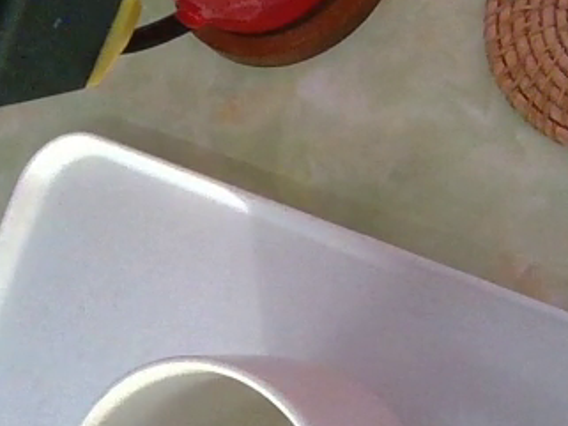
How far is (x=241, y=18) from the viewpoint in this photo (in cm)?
27.0

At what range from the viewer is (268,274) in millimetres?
277

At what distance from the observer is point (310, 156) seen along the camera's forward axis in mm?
282

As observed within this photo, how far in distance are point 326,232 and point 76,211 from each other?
12.8 cm

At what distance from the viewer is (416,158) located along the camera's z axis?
0.261 metres

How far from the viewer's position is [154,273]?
0.301m

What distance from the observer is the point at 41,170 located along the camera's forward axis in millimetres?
331

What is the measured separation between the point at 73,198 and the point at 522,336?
209 mm

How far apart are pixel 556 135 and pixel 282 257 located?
0.370 feet

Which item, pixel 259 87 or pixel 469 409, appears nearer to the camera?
pixel 469 409

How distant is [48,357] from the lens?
0.319 m

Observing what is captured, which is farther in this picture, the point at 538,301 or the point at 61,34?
the point at 538,301

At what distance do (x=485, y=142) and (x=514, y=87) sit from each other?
0.073 ft

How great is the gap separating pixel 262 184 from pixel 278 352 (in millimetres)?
69

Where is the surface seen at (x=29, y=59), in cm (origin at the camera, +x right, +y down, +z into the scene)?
(-7.2, -4.3, 19.3)

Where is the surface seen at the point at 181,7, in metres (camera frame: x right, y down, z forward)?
(-0.040, -0.081, 0.269)

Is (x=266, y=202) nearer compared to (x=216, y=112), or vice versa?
(x=266, y=202)

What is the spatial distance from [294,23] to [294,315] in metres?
0.118

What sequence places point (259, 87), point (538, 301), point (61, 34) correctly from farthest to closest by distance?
point (259, 87) → point (538, 301) → point (61, 34)

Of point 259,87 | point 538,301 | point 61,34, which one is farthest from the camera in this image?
point 259,87

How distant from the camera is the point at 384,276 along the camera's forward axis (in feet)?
0.841

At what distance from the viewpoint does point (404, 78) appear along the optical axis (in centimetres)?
26.9

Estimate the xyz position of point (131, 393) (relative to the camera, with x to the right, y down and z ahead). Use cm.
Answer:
(-3.9, 4.6, 17.9)
